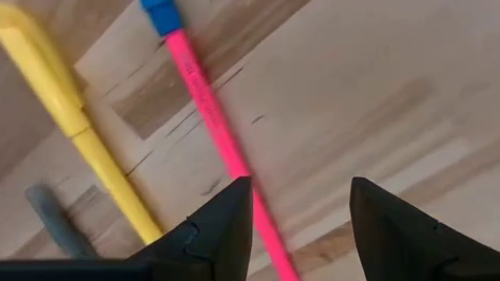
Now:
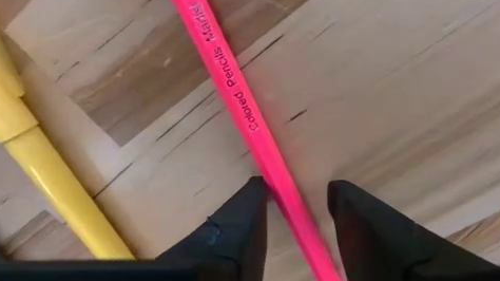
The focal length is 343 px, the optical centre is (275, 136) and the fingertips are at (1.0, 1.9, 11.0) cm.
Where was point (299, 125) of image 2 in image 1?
[258, 126]
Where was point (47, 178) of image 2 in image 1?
[97, 163]
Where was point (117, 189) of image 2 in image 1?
[142, 170]
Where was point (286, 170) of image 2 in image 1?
[243, 163]
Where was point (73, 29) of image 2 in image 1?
[114, 65]
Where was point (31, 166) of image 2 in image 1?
[86, 154]
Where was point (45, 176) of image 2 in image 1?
[96, 162]
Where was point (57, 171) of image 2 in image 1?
[103, 159]
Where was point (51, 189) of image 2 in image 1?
[99, 171]
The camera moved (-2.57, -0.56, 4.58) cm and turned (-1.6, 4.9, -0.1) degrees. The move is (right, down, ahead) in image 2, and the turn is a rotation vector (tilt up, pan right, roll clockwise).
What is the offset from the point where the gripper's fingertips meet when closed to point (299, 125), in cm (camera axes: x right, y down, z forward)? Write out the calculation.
In image 1: (258, 126)
Lens distortion: small
Corrected for the turn = (258, 126) rotated by (1.6, -4.9, 0.1) degrees = (228, 116)
Parallax in x = 228 − 299 = -71 px
Pixels from centre = 228 − 275 = -47 px
Depth = (focal length × move right − pixels from centre × move ahead) / parallax = (343 × (-2.57) − (-47) × 4.58) / (-71) = (-881.51 − (-215.26)) / (-71) = -666.25 / (-71) = 9.4 cm
Right of the camera = (x − centre x) × depth / focal length = (299 − 275) × 9.4 / 343 = 0.7 cm
Down from the camera = (y − centre y) × depth / focal length = (125 − 136) × 9.4 / 343 = -0.3 cm
From the fingertips = (right, down, depth) − fingertips = (0.7, -0.3, 9.4) − (1.0, 1.9, 11.0) = (-0.3, -2.2, -1.6) cm
Between the fingers? no
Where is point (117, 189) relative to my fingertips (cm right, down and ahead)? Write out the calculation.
In image 1: (142, 170)
Lens distortion: small
Corrected for the turn = (142, 170) rotated by (1.6, -4.9, 0.1) degrees = (107, 161)
Parallax in y = 161 − 189 = -28 px
Pixels from centre = 161 − 136 = 25 px
Depth = (focal length × move down − pixels from centre × move ahead) / parallax = (343 × (-0.56) − 25 × 4.58) / (-28) = (-192.08 − 114.5) / (-28) = -306.58 / (-28) = 10.9 cm
Right of the camera = (x − centre x) × depth / focal length = (117 − 275) × 10.9 / 343 = -5.0 cm
Down from the camera = (y − centre y) × depth / focal length = (189 − 136) × 10.9 / 343 = 1.7 cm
From the fingertips = (right, down, depth) − fingertips = (-5.0, 1.7, 10.9) − (1.0, 1.9, 11.0) = (-6.0, -0.2, -0.1) cm
Between the fingers? no
